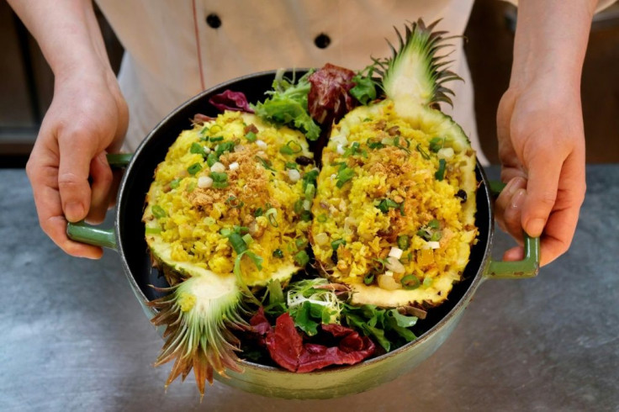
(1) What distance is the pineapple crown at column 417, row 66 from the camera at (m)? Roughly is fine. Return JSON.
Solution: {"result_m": 0.80}
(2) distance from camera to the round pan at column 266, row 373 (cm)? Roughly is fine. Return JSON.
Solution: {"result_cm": 68}
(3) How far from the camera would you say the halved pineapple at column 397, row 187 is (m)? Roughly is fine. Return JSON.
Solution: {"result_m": 0.73}
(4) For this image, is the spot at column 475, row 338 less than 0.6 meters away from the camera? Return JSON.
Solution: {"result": false}
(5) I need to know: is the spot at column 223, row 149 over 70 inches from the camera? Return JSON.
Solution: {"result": false}
